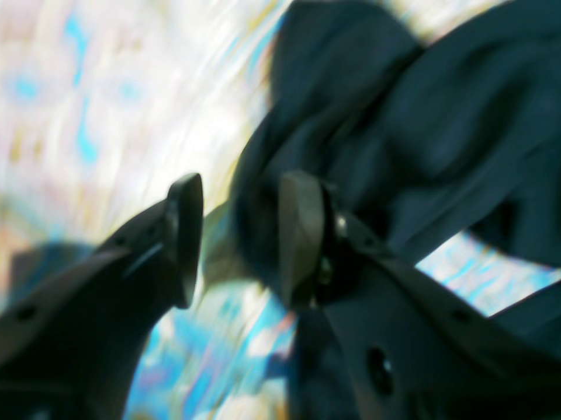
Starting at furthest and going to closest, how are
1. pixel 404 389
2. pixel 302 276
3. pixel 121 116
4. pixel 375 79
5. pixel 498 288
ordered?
pixel 498 288 > pixel 375 79 > pixel 121 116 > pixel 302 276 > pixel 404 389

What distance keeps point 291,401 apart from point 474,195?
0.16 meters

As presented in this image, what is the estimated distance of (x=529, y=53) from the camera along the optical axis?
0.719ft

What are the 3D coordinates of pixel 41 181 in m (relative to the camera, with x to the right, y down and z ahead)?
(-0.102, -0.012, 0.126)

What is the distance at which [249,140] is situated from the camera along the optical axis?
0.542 ft

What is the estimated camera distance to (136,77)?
0.14m

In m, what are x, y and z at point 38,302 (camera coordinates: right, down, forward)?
(-0.047, 0.018, 0.057)

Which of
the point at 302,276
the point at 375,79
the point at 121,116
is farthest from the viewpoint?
the point at 375,79

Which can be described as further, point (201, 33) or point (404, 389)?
point (201, 33)

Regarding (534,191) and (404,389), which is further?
(534,191)

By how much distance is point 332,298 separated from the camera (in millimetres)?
94

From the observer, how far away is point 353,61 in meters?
0.17

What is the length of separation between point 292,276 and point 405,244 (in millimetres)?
110

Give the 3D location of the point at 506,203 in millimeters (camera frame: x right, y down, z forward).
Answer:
(143, -4, 214)

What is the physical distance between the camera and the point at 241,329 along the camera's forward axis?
0.524 ft

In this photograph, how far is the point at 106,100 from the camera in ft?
0.45

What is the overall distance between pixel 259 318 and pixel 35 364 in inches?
4.84

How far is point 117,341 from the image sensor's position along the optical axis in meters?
0.07

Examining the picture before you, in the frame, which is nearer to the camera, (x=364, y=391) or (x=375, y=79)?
(x=364, y=391)

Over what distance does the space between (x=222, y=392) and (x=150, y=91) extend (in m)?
0.15

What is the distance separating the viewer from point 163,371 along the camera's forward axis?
14.3 centimetres

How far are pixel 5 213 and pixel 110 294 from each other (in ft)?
0.31

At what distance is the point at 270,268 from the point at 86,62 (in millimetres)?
130
